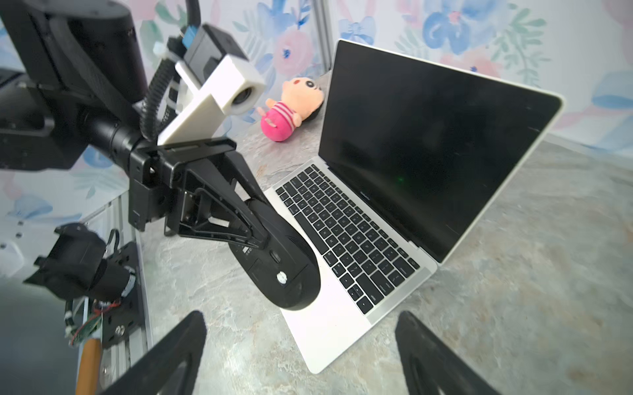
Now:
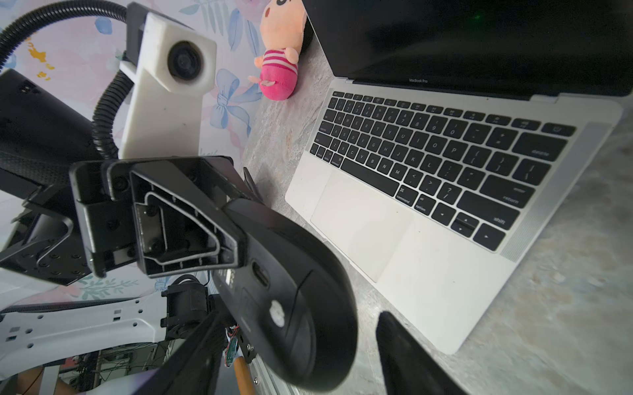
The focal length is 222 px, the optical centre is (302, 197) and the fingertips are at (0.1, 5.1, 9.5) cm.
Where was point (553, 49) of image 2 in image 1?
[424, 224]
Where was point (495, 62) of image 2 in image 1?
[402, 212]
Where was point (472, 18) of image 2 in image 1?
[398, 177]
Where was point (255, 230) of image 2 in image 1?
[276, 234]
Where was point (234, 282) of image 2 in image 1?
[251, 253]
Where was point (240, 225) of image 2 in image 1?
[266, 228]
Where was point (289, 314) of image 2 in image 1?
[290, 280]
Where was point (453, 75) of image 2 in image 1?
[381, 205]
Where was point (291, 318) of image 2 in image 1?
[290, 281]
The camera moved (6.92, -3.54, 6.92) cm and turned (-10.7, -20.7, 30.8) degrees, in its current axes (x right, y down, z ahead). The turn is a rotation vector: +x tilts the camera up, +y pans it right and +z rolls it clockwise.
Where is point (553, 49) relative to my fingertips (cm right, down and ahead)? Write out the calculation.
In image 1: (424, 224)
Lens distortion: small, but non-square pixels can throw off triangulation
Depth by eye: about 15.8 cm
Right of the camera: about 17.9 cm
Down from the camera: about -9.8 cm
Offset = (right, down, depth) - fingertips = (17.9, -9.8, 15.8) - (0.1, 5.1, 9.5) = (17.8, -14.9, 6.3) cm
Would the fingertips close on that exact spot? no
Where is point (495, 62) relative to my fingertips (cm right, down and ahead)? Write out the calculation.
In image 1: (402, 212)
Lens distortion: small, but non-square pixels can throw off triangulation
Depth by eye: about 18.7 cm
Right of the camera: about 16.3 cm
Down from the camera: about -10.7 cm
Offset = (right, down, depth) - fingertips = (16.3, -10.7, 18.7) - (0.1, 5.1, 9.5) = (16.2, -15.8, 9.2) cm
Would the fingertips close on that exact spot? no
